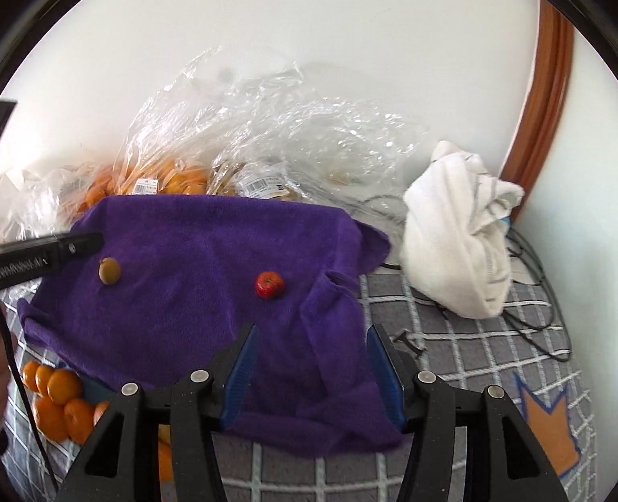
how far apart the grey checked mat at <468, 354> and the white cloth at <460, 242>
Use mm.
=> Approximately 104 millimeters.
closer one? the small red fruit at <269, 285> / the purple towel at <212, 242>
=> The small red fruit is closest.
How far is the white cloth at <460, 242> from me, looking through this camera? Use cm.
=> Looks like 18.4 centimeters.
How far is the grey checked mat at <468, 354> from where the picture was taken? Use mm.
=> Somewhere near 178 millimeters.
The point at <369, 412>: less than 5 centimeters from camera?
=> nope
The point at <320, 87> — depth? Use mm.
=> I'd estimate 292 millimeters.
